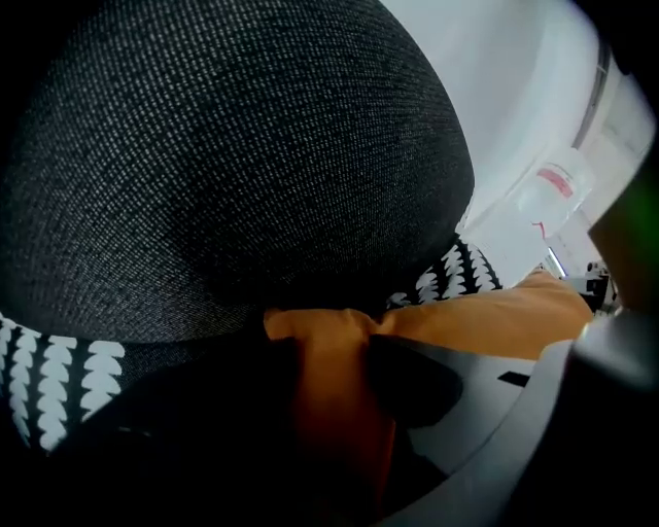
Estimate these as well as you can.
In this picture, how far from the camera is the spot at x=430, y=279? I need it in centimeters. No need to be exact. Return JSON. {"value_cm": 24}
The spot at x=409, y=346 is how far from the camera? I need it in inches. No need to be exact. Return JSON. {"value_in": 3}
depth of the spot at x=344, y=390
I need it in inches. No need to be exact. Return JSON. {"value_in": 3}
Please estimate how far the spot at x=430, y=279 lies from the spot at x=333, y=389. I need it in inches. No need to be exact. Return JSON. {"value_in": 9}
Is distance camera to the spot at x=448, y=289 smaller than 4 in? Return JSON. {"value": false}
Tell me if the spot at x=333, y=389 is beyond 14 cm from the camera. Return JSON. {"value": false}
